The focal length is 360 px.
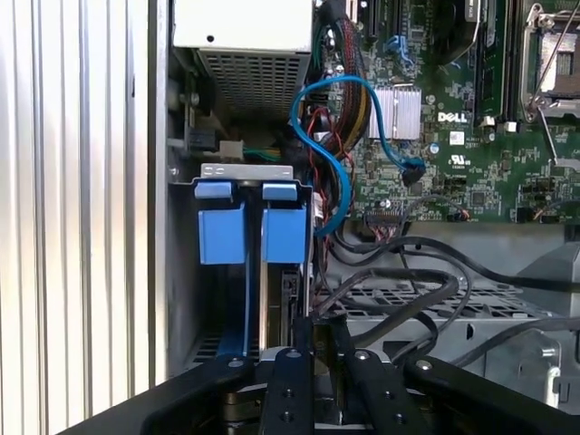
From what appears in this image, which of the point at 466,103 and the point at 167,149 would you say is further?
the point at 466,103

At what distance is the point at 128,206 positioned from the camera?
0.320 meters

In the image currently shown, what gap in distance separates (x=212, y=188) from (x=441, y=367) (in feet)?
0.389

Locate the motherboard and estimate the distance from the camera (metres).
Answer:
[471,136], 0.318 metres

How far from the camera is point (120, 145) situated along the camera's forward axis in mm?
317

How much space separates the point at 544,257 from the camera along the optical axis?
27.3 centimetres

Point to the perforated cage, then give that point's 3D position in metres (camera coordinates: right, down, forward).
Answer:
(489, 294), at (0.173, 0.062, 0.307)

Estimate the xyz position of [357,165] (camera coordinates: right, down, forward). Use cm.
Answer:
(5.9, -4.9, 31.2)

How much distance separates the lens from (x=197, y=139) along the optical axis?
7.30 inches

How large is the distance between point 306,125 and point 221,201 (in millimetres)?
130

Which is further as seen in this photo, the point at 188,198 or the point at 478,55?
the point at 478,55

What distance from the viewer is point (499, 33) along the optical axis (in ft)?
0.957

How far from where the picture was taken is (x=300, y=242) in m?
0.176

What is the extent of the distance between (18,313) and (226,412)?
1.031 ft

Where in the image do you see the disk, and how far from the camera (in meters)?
(285, 234), 0.175 meters

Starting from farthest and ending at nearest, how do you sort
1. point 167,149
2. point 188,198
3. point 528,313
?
point 528,313 → point 188,198 → point 167,149

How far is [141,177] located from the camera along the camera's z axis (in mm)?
321

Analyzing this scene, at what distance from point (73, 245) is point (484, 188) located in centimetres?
37.2

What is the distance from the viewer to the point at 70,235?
316 mm

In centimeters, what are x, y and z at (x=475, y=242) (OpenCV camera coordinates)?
(17.6, 1.9, 33.8)

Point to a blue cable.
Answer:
(344,190)
